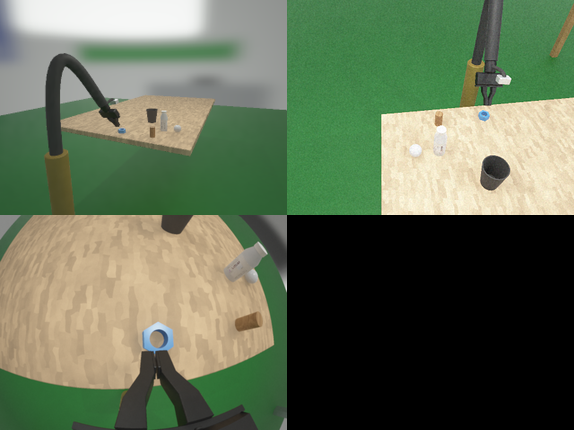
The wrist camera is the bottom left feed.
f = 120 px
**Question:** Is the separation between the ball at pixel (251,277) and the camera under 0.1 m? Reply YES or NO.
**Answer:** NO

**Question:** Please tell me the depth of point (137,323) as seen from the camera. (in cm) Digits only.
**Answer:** 16.9

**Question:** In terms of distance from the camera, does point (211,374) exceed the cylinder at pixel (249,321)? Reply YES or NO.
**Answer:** YES

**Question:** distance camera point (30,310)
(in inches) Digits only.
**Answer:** 5.9

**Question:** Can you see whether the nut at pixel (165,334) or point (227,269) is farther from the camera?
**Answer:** point (227,269)

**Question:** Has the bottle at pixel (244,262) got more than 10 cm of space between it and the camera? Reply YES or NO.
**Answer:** YES

